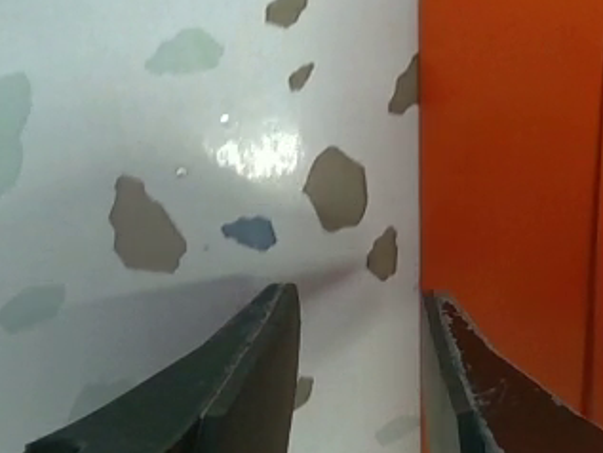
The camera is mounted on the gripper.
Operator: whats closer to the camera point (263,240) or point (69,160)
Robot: Point (69,160)
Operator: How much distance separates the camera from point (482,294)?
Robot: 15.5 centimetres
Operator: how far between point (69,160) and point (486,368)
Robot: 8.0 centimetres
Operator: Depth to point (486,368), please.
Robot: 9.7 centimetres
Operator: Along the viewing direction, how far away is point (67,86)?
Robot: 13.0 centimetres
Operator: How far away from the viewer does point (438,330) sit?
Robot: 11.4 centimetres
